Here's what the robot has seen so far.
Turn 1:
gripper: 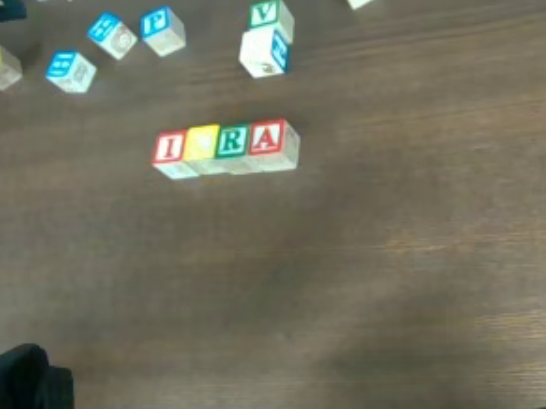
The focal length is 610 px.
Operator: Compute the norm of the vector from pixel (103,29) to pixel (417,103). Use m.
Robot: 0.341 m
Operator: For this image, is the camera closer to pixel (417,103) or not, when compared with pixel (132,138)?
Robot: yes
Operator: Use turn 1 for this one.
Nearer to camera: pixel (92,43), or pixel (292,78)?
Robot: pixel (292,78)
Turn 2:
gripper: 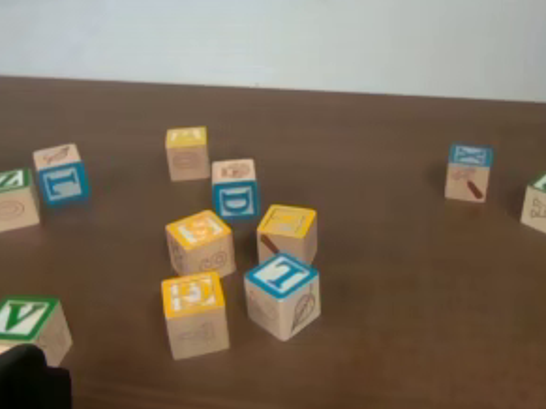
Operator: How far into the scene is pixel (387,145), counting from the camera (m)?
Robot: 0.526 m
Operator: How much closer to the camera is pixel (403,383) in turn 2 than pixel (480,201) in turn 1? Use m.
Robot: 0.106 m
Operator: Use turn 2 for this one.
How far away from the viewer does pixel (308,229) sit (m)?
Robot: 0.377 m
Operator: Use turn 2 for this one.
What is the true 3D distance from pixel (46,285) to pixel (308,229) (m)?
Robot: 0.164 m
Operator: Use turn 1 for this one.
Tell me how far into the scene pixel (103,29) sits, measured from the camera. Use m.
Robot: 0.632 m
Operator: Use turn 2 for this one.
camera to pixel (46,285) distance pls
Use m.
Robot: 0.395 m
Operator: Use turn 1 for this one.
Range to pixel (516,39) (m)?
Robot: 0.453 m
